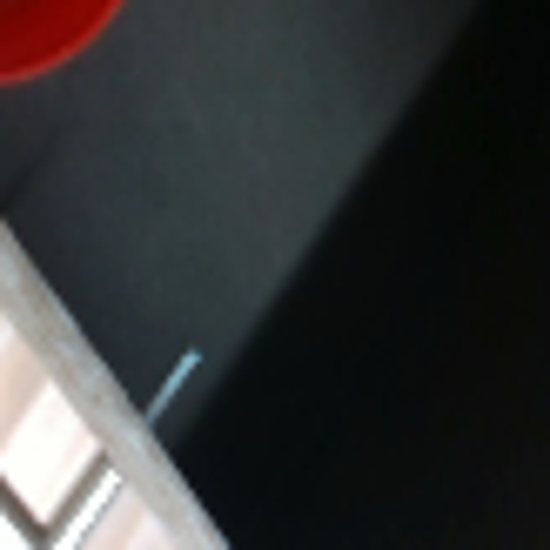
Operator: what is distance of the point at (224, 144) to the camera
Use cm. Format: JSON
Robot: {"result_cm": 34.2}
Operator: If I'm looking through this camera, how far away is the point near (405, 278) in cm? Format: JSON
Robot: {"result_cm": 37.7}
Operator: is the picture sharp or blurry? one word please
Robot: blurry
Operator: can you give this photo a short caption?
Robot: a blurry close-up of a dark surface with a red rounded object in the corner.
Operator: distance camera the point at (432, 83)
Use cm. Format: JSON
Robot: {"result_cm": 39.1}
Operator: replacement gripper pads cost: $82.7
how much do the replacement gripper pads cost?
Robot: the replacement gripper pads cost $82.7.
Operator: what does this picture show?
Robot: it shows a dark grey and black area with part of a red rounded object at the top left, and a pale edge with a thin light blue strip near the bottom left.
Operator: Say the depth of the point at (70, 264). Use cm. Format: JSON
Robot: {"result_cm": 31.5}
